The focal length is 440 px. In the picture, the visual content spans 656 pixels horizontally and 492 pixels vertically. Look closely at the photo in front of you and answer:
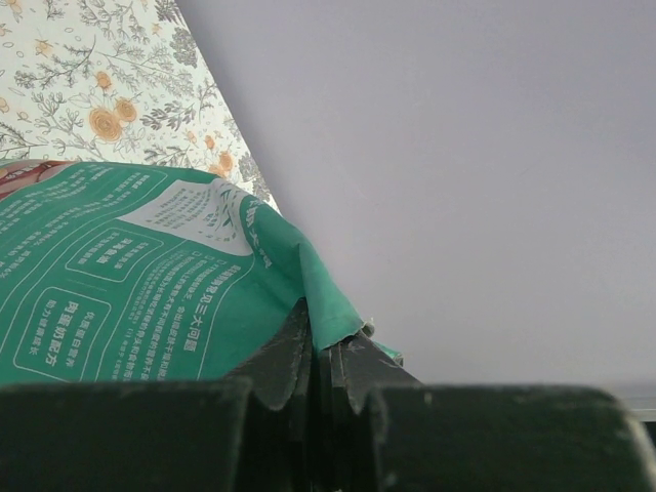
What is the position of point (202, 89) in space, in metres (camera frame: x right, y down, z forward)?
(-0.190, -0.237, 0.668)

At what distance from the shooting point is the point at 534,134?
626mm

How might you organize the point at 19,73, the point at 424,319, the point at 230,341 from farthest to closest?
the point at 424,319, the point at 19,73, the point at 230,341

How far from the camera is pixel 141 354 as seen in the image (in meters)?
0.143

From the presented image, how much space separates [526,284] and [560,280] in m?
0.053

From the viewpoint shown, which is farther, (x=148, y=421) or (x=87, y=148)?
(x=87, y=148)

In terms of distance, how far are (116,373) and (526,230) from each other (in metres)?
0.684

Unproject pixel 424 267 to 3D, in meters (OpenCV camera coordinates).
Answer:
(0.174, 0.038, 0.793)

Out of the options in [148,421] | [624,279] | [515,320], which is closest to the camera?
[148,421]

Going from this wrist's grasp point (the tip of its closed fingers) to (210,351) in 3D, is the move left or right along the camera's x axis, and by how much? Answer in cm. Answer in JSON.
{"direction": "left", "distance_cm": 3.7}

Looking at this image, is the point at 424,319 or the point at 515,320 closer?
the point at 515,320

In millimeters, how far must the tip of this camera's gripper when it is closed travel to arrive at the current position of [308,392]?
73

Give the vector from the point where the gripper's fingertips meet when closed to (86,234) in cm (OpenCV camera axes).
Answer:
(-9.5, -2.5, 2.6)

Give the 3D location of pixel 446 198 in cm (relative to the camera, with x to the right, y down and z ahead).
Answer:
(19.2, -7.7, 71.5)

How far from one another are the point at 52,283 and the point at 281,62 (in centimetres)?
60.2

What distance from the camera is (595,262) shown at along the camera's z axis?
696mm

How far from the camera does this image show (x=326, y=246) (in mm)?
834

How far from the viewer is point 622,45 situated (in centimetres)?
54.2

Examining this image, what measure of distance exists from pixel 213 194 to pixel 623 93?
0.599 meters

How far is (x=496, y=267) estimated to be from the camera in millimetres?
752

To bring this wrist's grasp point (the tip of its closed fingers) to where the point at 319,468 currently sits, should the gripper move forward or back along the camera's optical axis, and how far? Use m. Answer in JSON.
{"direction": "back", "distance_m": 0.065}

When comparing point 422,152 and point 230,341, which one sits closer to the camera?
point 230,341

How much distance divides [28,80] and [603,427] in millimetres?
540

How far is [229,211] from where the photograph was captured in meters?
0.183

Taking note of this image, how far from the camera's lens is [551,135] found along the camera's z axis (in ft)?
2.036

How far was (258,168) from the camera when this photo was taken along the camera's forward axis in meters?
0.789

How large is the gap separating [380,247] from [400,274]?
0.065 metres
